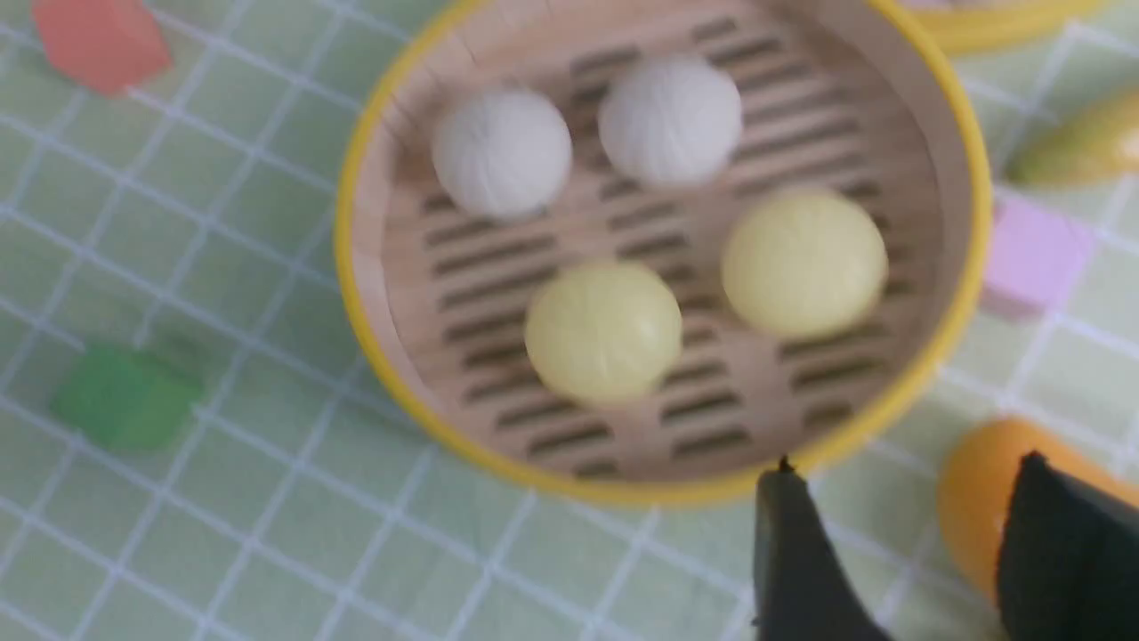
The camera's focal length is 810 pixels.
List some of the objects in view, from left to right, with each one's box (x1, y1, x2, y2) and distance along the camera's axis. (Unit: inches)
- red block: [33, 0, 171, 95], 14.8 in
- green block: [50, 344, 203, 450], 13.5 in
- round steamer basket: [335, 0, 991, 504], 11.6 in
- yellow bun: [524, 262, 683, 404], 11.2 in
- yellow bun: [722, 190, 888, 340], 11.0 in
- pink block: [982, 198, 1095, 320], 11.2 in
- yellow-green toy vegetable: [1007, 90, 1139, 187], 11.2 in

